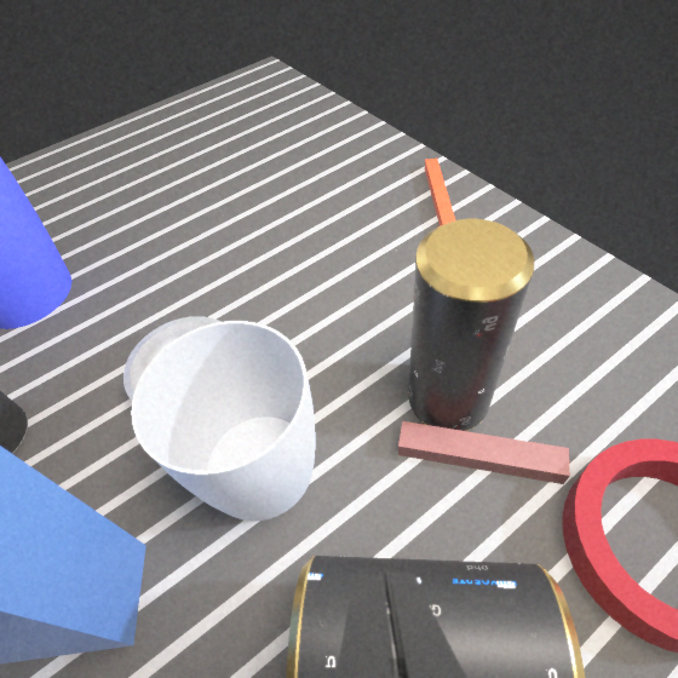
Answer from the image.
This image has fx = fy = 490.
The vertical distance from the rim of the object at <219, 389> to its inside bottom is 90 mm.
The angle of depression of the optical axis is 53°.
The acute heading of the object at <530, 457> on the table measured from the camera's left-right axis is 13°.
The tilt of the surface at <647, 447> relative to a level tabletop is 0°.
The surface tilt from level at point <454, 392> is 90°.
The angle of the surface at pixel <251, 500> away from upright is 5°.
